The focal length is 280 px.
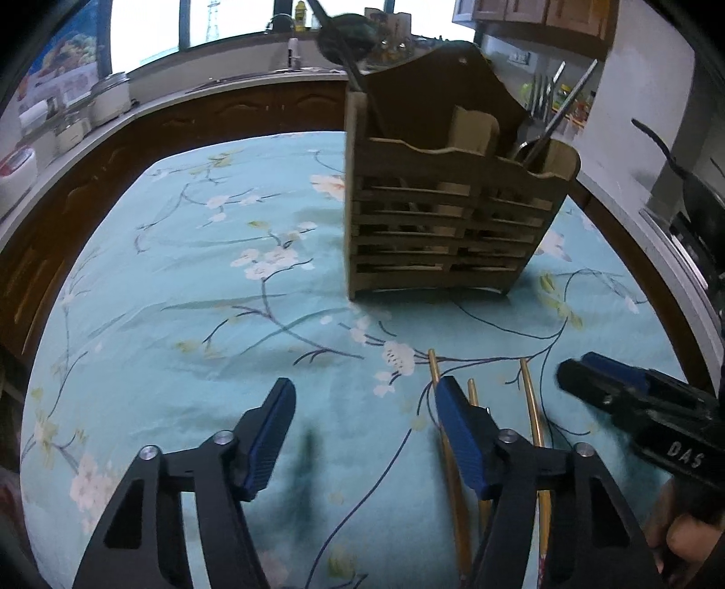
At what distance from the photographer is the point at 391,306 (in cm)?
19.8

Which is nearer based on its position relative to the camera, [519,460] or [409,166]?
[519,460]

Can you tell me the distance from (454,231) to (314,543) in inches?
7.71

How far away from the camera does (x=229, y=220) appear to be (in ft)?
0.803

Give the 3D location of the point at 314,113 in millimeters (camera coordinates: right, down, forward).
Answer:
(-219, -883, 1003)

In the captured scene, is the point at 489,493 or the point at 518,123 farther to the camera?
the point at 518,123

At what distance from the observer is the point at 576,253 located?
0.277m

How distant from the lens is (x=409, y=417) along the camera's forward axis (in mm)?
152

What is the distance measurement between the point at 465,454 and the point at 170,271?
25.0 centimetres

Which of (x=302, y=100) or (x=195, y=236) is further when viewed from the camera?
(x=302, y=100)

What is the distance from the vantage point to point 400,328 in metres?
0.188

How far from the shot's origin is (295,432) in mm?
142

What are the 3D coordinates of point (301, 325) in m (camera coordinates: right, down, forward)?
(-0.041, 0.008, 0.183)

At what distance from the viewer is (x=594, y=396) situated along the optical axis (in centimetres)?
10.0

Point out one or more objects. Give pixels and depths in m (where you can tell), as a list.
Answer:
- wooden slatted caddy (448, 226): 0.163 m
- dark ladle (346, 33)

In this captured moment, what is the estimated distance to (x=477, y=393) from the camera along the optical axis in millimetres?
164

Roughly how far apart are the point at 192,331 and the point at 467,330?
7.66 inches

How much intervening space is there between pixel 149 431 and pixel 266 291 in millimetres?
130
